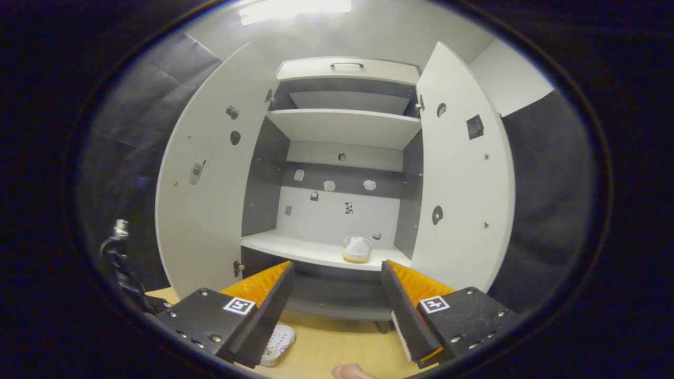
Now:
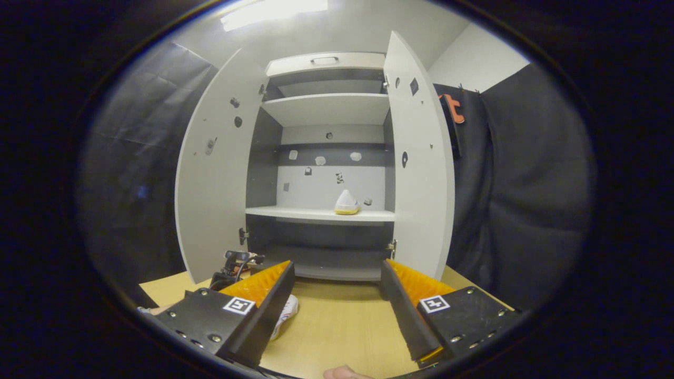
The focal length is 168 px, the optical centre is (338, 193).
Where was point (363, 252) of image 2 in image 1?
[364, 287]
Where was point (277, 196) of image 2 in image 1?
[277, 219]
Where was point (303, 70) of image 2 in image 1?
[321, 76]
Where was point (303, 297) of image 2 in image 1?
[300, 332]
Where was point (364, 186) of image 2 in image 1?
[375, 219]
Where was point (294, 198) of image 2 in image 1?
[296, 225]
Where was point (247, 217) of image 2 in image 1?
[243, 249]
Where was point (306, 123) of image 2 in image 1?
[317, 140]
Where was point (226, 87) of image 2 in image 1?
[223, 92]
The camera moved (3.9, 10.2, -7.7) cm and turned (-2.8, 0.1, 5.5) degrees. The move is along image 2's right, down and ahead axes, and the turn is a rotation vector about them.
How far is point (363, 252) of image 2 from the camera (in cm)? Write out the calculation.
Same point in image 1: (364, 287)
Lens distortion: too large to triangulate
Depth ≈ 67.2 cm
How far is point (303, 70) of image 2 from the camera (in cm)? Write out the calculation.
Same point in image 1: (321, 76)
Lens distortion: too large to triangulate
Depth ≈ 50.3 cm
